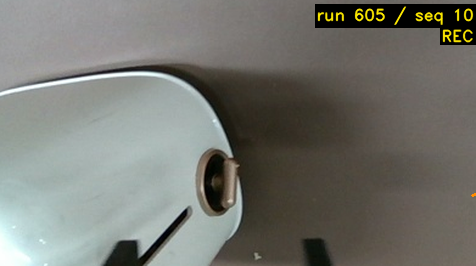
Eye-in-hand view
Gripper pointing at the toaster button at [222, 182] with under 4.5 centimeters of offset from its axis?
yes
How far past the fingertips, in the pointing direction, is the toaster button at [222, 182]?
12.6 centimeters
